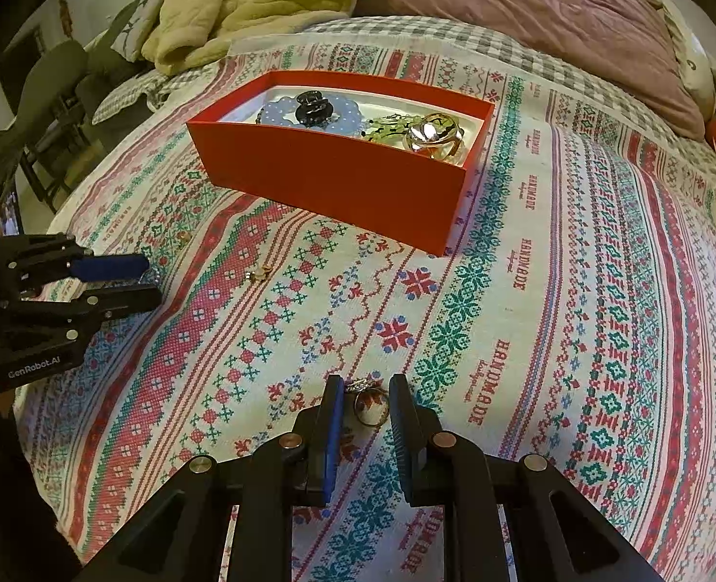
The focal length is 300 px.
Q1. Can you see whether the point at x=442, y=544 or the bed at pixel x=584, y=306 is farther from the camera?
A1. The bed at pixel x=584, y=306.

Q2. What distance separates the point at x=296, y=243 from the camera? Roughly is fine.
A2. 16 centimetres.

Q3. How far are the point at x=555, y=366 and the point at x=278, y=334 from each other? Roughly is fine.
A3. 13 centimetres.

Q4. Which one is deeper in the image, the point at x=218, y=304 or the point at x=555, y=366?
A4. The point at x=218, y=304.

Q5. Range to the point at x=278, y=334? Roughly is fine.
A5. 14 centimetres.

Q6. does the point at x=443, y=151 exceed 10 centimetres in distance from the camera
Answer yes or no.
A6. Yes.

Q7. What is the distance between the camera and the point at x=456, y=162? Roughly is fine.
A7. 13 centimetres.

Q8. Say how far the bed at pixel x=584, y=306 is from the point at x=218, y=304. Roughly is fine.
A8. 20 centimetres.

